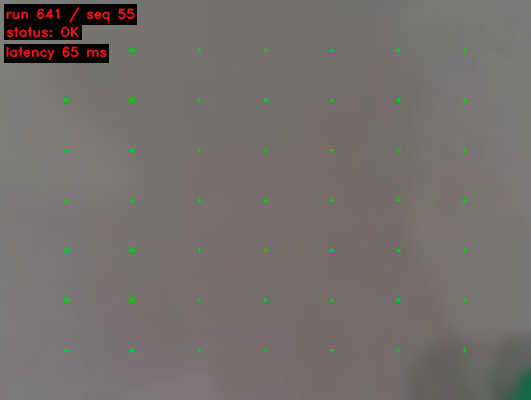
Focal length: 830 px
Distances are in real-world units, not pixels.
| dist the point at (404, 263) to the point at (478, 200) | 3.0 cm |
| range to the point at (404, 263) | 23.1 cm |
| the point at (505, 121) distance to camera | 25.1 cm |
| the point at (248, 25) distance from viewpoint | 24.9 cm |
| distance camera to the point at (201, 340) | 21.6 cm |
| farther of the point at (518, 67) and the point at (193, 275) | The point at (518, 67) |
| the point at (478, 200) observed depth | 24.0 cm |
